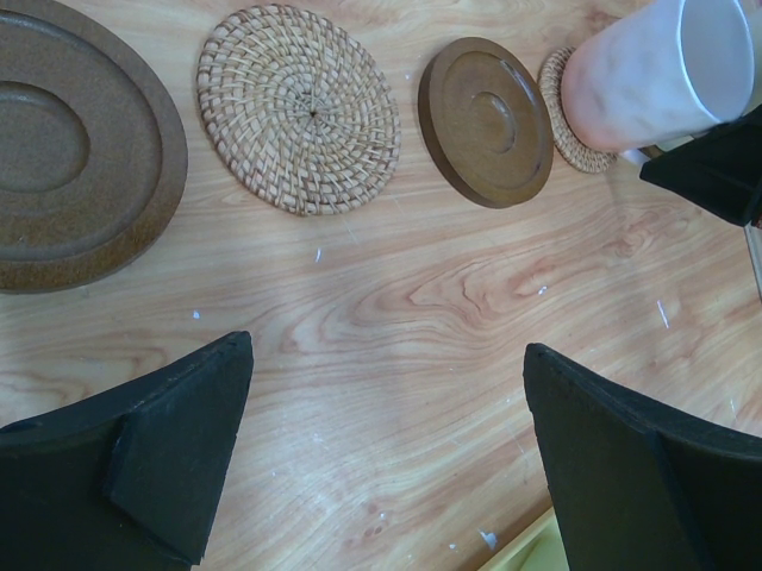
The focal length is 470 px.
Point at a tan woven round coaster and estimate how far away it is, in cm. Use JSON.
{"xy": [300, 113], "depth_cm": 22.7}
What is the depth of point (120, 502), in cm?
7.8
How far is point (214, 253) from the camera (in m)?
0.204
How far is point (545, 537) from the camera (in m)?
0.281
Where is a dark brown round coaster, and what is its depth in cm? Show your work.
Location: (485, 121)
Edges: (450, 44), (519, 202)
Span in the image = √((519 - 450)² + (202 - 44)²) = 172 px
True span ≈ 10.7 cm
Depth = focal length · true span / span in the image = 470 · 10.7 / 172 = 29.2 cm
